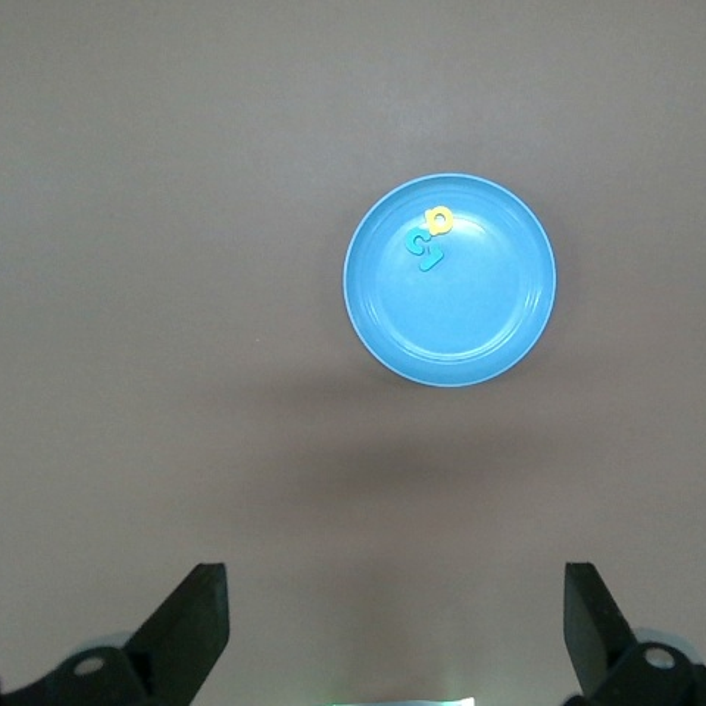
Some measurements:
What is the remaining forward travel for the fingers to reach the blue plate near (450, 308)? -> 39.8 centimeters
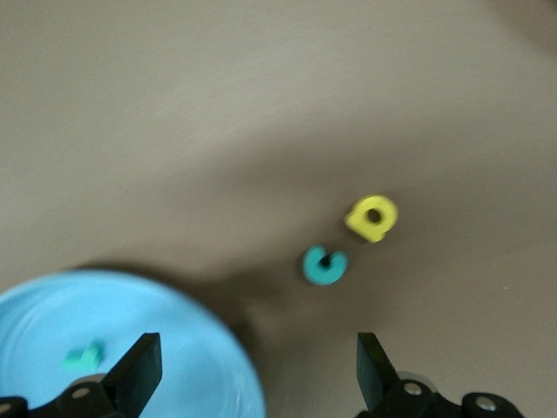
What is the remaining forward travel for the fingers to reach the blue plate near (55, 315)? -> 4.8 centimeters
